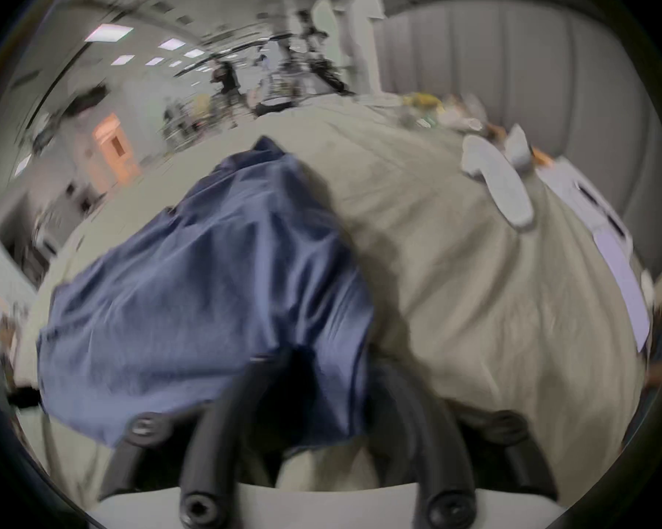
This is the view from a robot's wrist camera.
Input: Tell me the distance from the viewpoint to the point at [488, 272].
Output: approx. 12.3 cm
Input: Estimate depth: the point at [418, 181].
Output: approx. 19.9 cm
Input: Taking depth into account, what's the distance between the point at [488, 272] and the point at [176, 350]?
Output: approx. 21.8 cm
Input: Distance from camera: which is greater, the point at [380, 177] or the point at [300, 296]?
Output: the point at [380, 177]
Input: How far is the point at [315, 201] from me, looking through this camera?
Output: approx. 16.6 cm
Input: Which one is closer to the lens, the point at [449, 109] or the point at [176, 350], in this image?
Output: the point at [176, 350]
